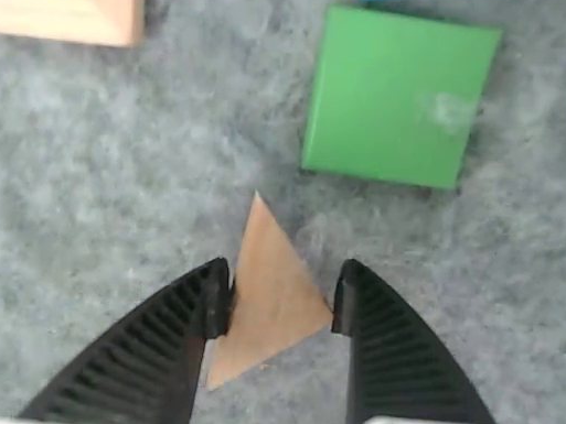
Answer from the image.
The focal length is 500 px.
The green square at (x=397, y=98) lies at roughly 4.2 inches from the camera.
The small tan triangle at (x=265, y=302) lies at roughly 4.8 inches from the camera.
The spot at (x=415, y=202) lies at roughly 5.0 inches from the camera.
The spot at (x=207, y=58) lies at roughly 4.3 inches from the camera.
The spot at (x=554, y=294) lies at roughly 5.5 inches from the camera.
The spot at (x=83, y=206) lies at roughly 4.9 inches from the camera.
